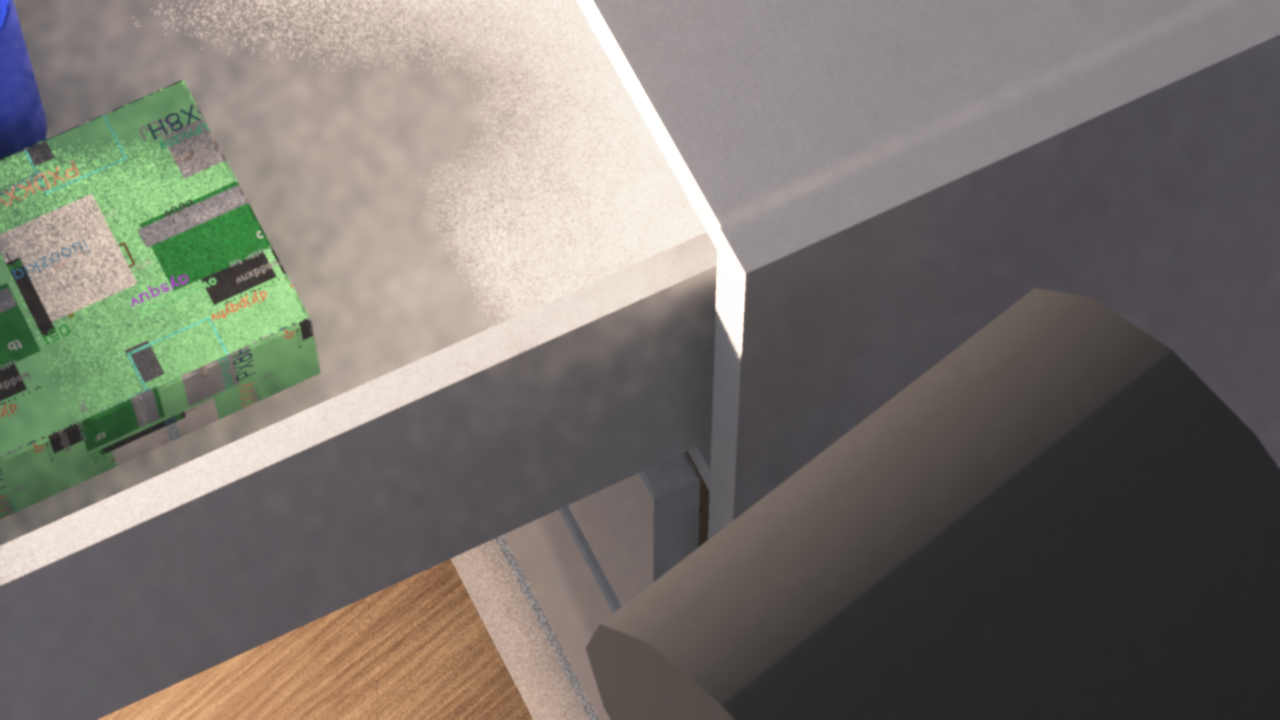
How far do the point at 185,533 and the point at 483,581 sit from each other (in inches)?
16.96

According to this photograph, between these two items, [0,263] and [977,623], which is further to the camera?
[0,263]

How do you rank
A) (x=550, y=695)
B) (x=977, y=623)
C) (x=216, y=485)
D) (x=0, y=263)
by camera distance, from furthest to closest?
(x=550, y=695), (x=0, y=263), (x=216, y=485), (x=977, y=623)

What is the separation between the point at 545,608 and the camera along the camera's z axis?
1167 millimetres

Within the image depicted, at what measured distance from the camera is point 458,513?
89.7 centimetres

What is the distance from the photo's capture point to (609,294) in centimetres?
84.5

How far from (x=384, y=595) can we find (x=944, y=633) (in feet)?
2.030

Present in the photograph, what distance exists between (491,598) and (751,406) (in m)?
0.406

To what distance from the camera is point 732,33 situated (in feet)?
2.732

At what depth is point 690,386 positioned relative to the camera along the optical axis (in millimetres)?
897

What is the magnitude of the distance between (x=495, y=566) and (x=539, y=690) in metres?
0.048

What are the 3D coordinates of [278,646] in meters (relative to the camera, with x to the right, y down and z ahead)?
(-0.118, 0.093, 1.319)

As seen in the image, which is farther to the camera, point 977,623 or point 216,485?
point 216,485

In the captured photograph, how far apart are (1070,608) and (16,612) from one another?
9.08 inches

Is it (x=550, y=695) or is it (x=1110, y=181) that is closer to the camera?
(x=1110, y=181)

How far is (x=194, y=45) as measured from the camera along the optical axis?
970mm

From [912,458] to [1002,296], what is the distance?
0.143 m

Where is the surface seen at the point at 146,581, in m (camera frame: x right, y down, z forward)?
(-0.103, 0.046, 0.849)

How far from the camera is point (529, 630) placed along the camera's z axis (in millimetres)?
1216

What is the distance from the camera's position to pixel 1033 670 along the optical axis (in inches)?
28.51

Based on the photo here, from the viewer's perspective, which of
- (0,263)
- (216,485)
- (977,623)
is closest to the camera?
(977,623)

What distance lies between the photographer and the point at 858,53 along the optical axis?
0.831 m

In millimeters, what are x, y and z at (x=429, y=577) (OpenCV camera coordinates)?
(-69, 71, 1329)
